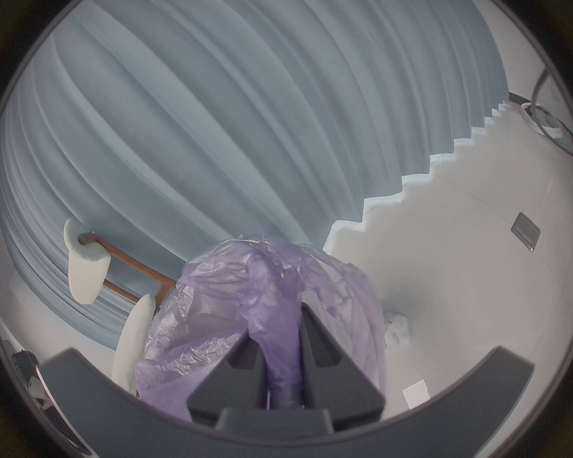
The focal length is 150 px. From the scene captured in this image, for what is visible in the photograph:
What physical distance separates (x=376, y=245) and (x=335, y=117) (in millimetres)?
454

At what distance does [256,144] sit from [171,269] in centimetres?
58.9

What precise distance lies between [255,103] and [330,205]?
0.444 meters

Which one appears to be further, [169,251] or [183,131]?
[169,251]

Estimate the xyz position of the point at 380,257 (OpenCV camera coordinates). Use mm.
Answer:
(332, 95, 484)

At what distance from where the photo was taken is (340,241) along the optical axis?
63.2 cm

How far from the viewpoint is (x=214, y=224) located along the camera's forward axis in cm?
46.5

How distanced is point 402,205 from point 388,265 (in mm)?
270

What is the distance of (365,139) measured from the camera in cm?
41.4

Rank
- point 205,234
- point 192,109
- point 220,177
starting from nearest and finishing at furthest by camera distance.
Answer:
point 192,109 < point 220,177 < point 205,234

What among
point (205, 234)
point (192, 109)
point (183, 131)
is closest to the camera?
point (192, 109)

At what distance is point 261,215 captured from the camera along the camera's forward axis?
581mm

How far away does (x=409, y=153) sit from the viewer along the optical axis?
1.369 feet

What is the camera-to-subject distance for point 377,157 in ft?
1.505

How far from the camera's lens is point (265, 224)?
59.8 centimetres

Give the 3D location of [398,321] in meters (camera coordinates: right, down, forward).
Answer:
(0.284, 0.232, 0.299)

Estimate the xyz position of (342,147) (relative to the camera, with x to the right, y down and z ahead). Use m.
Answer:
(0.175, -0.253, 0.424)

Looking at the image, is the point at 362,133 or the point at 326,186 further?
the point at 326,186

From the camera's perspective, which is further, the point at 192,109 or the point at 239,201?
the point at 239,201

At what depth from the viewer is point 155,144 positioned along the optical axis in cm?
30.3

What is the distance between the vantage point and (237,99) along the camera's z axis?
297 millimetres

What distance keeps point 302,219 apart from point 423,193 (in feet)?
1.687

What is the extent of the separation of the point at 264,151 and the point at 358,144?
30.8 centimetres
